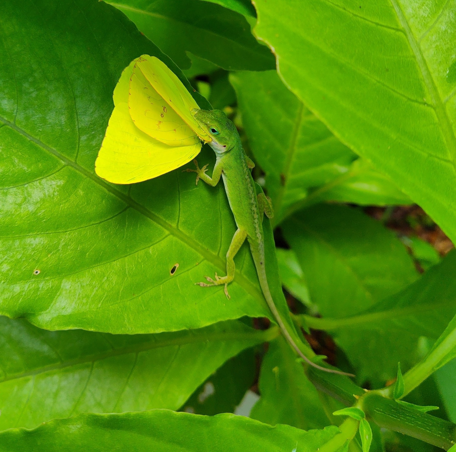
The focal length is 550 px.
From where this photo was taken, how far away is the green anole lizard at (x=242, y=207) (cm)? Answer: 17.8 centimetres
